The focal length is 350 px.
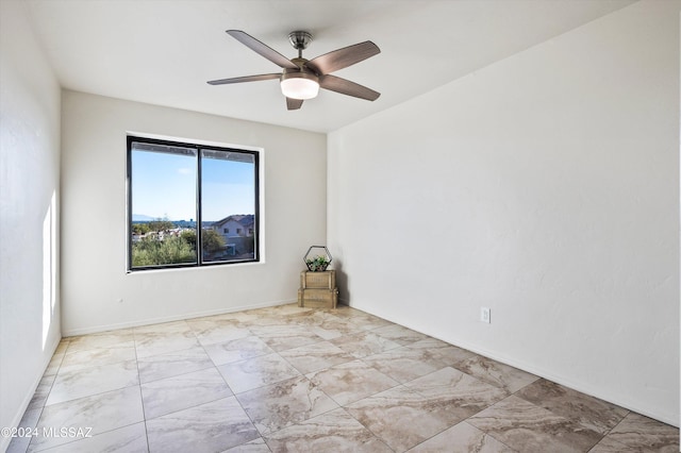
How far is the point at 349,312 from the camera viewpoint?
4352 millimetres

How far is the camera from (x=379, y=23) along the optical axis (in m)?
2.29

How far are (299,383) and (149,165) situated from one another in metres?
3.03

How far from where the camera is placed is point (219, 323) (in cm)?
386

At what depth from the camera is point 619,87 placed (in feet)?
7.08

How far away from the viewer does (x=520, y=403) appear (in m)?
2.19

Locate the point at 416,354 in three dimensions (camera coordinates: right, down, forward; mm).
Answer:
(642, 1082, 2984)

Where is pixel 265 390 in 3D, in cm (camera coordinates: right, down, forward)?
(-50, 110, 237)

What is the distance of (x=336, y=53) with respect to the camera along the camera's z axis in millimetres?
2076

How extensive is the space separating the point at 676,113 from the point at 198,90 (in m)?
3.57

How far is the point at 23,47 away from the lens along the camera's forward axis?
7.03 feet

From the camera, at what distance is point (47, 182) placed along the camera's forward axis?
2.78 meters

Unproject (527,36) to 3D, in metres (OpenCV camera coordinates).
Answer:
(1.29, -1.31, 2.44)

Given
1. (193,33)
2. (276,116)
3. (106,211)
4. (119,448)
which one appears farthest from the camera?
(276,116)

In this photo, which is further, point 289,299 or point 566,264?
point 289,299

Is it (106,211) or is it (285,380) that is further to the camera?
(106,211)

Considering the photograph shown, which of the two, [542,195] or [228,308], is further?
[228,308]

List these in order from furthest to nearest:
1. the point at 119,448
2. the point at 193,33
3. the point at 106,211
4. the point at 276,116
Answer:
the point at 276,116 → the point at 106,211 → the point at 193,33 → the point at 119,448

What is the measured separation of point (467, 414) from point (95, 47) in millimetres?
3526

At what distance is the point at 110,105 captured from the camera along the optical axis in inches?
140

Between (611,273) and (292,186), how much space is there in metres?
3.58

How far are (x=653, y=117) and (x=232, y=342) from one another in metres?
3.50

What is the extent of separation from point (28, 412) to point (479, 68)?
3936mm
